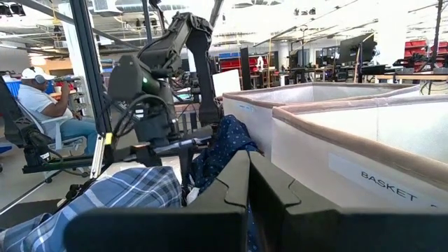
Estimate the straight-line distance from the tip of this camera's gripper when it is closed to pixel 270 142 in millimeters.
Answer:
268

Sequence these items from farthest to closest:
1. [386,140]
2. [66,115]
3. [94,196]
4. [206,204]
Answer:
1. [66,115]
2. [386,140]
3. [94,196]
4. [206,204]

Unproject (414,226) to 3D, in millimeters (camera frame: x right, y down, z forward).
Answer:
(30, 16, 35)

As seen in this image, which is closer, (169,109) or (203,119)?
(169,109)

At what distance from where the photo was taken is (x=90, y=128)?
130.06 inches

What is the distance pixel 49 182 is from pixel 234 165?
423.4 centimetres

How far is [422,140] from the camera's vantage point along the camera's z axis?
0.915 feet

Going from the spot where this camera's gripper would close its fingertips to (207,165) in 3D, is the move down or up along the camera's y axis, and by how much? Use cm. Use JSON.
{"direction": "down", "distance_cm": 5.3}

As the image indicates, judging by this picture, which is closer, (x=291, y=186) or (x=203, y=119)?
(x=291, y=186)

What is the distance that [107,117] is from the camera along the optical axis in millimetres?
756

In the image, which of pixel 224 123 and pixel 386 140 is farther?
pixel 224 123

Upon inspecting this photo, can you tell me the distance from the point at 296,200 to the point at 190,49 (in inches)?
26.37

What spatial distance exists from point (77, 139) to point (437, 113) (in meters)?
3.865

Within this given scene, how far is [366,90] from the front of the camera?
512 mm

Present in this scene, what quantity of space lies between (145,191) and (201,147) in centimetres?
26.5

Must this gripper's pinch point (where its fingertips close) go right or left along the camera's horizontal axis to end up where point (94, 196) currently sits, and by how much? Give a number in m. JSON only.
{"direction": "left", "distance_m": 0.108}

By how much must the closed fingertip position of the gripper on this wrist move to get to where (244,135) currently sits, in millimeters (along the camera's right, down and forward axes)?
(27, -3, 306)

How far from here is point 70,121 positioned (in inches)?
124.30

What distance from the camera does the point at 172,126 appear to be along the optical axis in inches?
16.11

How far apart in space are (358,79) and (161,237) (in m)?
4.681

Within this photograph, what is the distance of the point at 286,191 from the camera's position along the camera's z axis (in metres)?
0.068

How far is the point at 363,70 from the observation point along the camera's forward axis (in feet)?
12.727

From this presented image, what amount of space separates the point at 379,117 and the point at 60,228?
1.049 ft

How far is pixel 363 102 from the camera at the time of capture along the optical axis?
25.0 cm

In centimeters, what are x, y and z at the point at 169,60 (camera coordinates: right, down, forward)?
(-10.7, -12.9, 43.7)

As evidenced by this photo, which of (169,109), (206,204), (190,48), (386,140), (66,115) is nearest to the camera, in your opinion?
(206,204)

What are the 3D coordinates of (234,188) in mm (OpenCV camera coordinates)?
(3, 19, 69)
